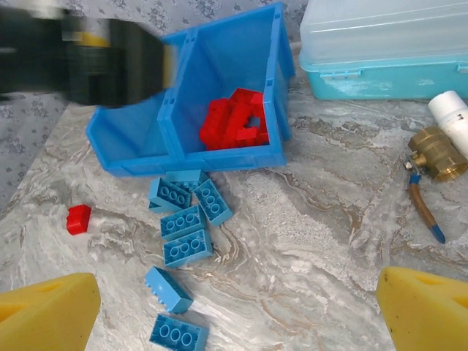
(1) For a vector drawn from the light blue brick at 194,246 to the brass fitting at 436,153 in image coordinates, does its horizontal component point left or right?
Solution: Right.
(2) With y measured upward from the image's bottom edge, which of the light blue lego at 171,295 or the brass fitting at 436,153 comes first when sorting by y descending?
Solution: The brass fitting.
(3) To reach the light blue lego at 171,295 starting at the brass fitting at 436,153, which would be the wrong way to move in the image, left or right?
Solution: Right.
(4) Sliding a ruler held flat across the picture from its top edge downward, which of the light blue brick at 194,246 or the brass fitting at 436,153 does the ruler reach first?
Solution: The brass fitting.
